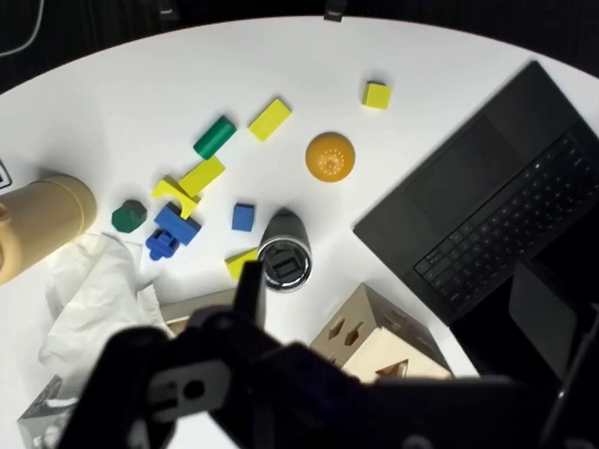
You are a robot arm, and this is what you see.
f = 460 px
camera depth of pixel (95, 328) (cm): 64.7
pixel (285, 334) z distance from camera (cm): 75.0
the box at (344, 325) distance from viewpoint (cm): 67.4
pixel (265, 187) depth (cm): 67.2
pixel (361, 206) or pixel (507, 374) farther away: pixel (361, 206)
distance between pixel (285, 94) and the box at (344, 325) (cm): 34.3
